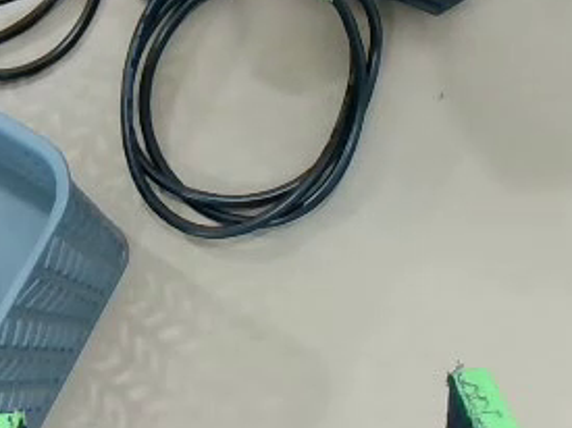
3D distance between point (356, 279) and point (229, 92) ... 0.123 m
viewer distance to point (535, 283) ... 0.379 m
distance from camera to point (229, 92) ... 0.409 m
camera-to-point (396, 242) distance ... 0.387 m
